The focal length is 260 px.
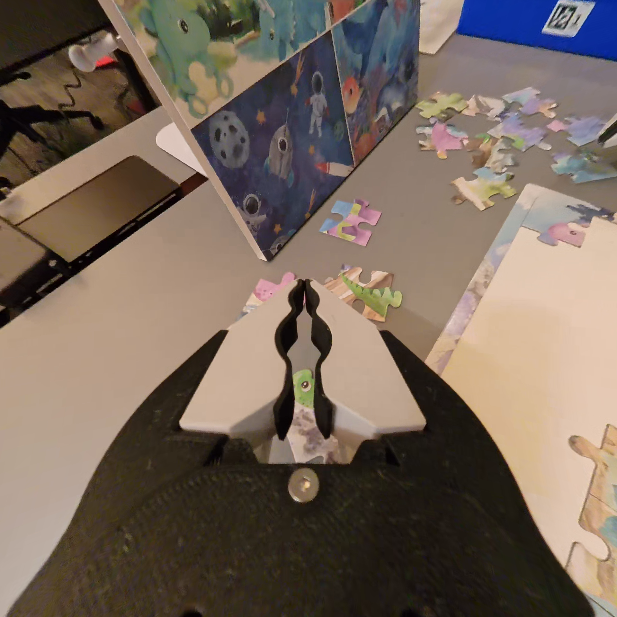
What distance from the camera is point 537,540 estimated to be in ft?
0.15

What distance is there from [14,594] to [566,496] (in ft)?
1.04

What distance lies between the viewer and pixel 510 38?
1.245 ft

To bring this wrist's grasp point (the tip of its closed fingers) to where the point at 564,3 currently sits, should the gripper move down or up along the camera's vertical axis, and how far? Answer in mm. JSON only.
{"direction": "up", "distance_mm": 376}

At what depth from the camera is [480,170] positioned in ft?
0.89

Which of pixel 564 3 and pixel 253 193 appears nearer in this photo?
pixel 253 193

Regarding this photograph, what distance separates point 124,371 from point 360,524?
8.52 inches

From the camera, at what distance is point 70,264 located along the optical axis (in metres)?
0.25

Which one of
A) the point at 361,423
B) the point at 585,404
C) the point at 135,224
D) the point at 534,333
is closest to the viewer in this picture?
the point at 361,423

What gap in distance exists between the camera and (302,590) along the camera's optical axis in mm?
38

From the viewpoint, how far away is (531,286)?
20.9 centimetres

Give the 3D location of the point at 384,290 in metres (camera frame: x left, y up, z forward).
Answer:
(-0.063, 0.015, 0.216)

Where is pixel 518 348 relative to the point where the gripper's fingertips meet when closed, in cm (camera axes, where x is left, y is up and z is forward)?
(-15.3, -4.4, 3.5)

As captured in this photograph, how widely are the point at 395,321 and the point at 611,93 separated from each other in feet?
1.37

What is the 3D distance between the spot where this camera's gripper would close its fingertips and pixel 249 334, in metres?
0.07

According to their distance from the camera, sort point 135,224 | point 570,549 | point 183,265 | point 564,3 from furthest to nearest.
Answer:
point 564,3, point 135,224, point 183,265, point 570,549

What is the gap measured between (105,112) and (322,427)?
97.24 inches

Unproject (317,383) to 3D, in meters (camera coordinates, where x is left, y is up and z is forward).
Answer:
(-0.003, -0.023, 0.079)

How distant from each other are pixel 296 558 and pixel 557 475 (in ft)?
0.64

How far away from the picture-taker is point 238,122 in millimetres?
170

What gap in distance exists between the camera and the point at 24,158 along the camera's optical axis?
1.49 metres

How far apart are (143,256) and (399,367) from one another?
26.0 cm

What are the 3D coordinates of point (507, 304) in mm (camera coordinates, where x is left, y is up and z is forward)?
(-156, 3, 204)

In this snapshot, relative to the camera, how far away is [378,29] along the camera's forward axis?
23.6 cm

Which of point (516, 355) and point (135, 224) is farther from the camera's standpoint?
point (135, 224)

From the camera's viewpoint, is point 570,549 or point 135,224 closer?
point 570,549

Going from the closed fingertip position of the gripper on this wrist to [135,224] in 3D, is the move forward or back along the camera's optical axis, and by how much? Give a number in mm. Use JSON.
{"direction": "forward", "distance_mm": 124}
